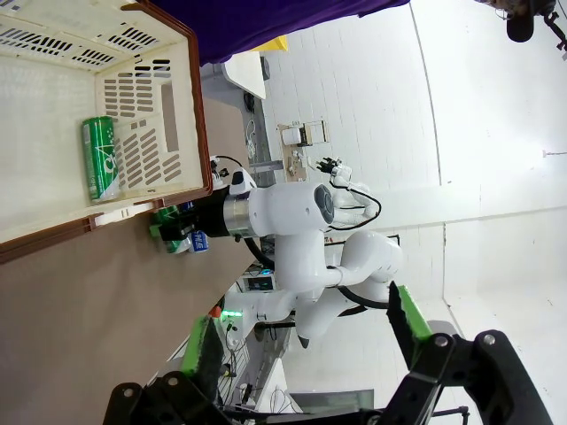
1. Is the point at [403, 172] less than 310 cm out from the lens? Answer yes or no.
No.
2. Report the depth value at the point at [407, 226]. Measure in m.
About 4.368 m.
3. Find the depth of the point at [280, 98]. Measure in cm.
About 438.5 cm.
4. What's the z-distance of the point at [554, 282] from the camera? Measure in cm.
About 371.8 cm.
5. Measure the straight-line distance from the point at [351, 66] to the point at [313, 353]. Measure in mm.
About 3906 mm.
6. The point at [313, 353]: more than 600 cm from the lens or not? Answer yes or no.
No.
